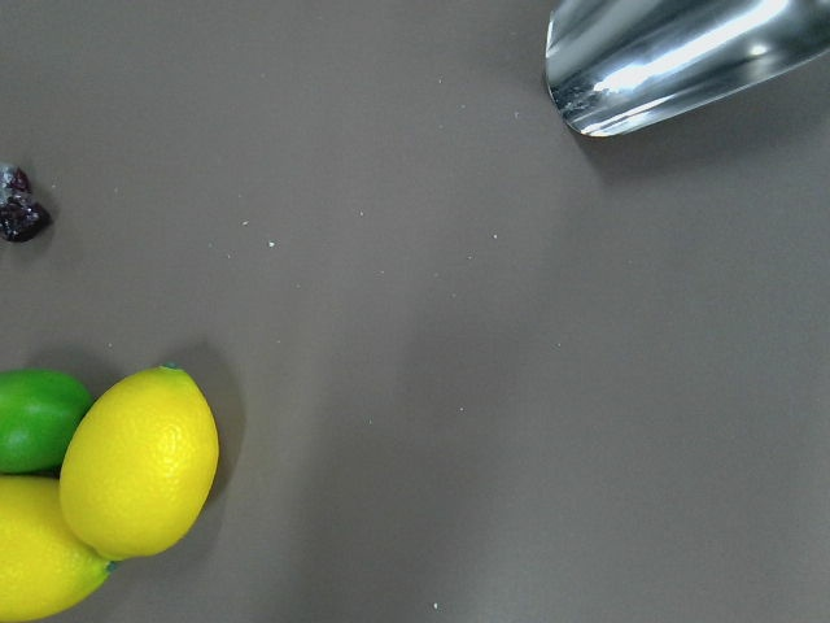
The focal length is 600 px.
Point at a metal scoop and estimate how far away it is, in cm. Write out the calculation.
Position in the image: (676, 51)
Endpoints: (544, 68), (795, 68)
Size in pixels = 795 - 544 = 251 px
True size ≈ 10.8 cm
Depth = focal length * true size / size in pixels = 600 * 10.8 / 251 = 25.8 cm
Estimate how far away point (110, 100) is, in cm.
35.1
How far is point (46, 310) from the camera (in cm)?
34.7
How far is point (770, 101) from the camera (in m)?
0.285
